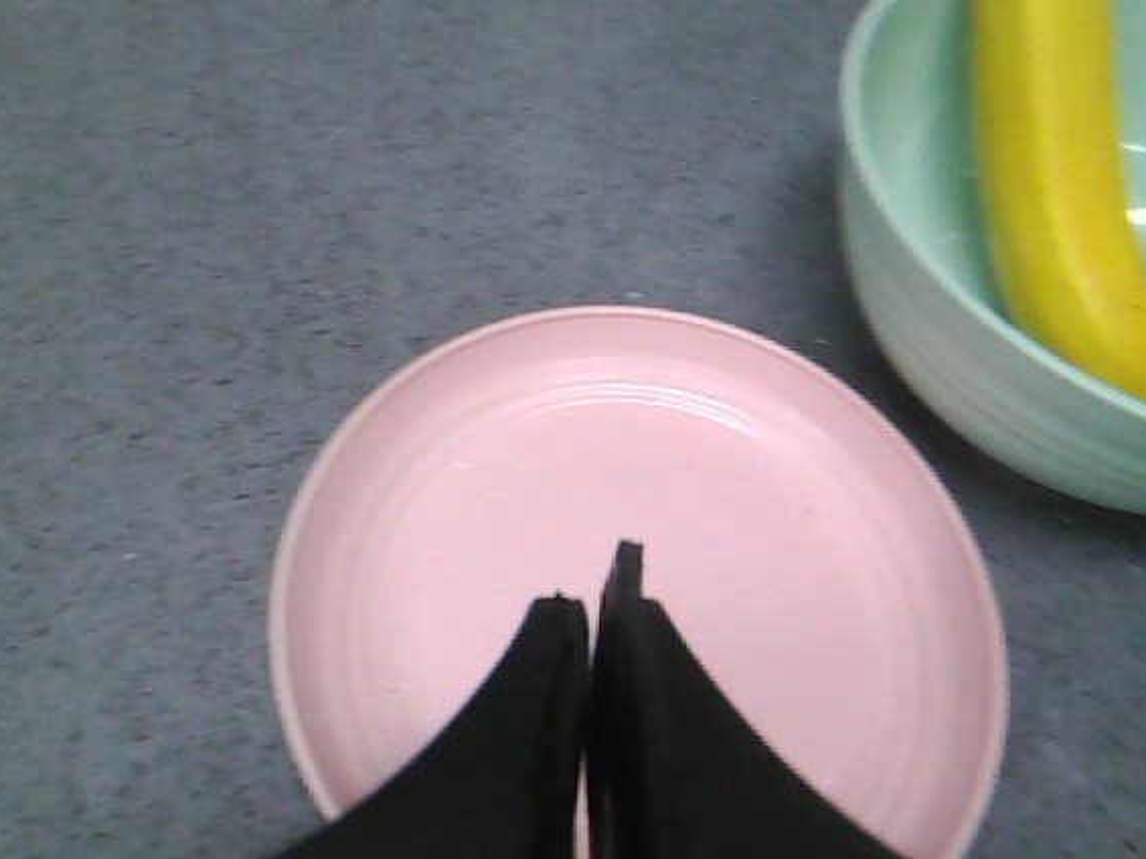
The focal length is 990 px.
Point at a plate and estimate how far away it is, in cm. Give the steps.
Pixel: (814, 566)
Edges: (282, 542), (998, 611)
Size in the image = √((998 − 282)² + (611 − 542)²) = 719 px
Physical size ≈ 20.0 cm
Distance from the camera = focal length × physical size ÷ size in the image = 990 × 20.0 ÷ 719 = 27.5 cm
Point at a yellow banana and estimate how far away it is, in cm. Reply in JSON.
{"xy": [1072, 264], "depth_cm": 31.2}
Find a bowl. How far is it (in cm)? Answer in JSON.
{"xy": [1080, 436], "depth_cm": 24.8}
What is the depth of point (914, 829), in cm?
25.7
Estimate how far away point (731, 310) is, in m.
0.359
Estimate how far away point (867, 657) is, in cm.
29.0
